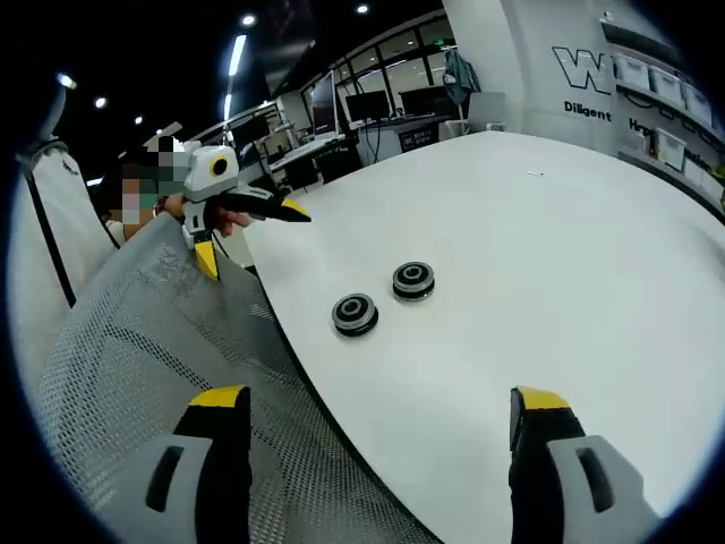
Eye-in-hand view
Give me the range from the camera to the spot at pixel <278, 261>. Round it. 48 centimeters
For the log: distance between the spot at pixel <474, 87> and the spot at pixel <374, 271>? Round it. 256 centimeters
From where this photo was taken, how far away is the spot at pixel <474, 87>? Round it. 170 centimeters
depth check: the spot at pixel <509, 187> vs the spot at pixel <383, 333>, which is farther the spot at pixel <509, 187>
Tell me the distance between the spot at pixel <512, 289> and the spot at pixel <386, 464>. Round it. 25 centimeters
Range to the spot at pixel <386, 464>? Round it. 15 centimeters
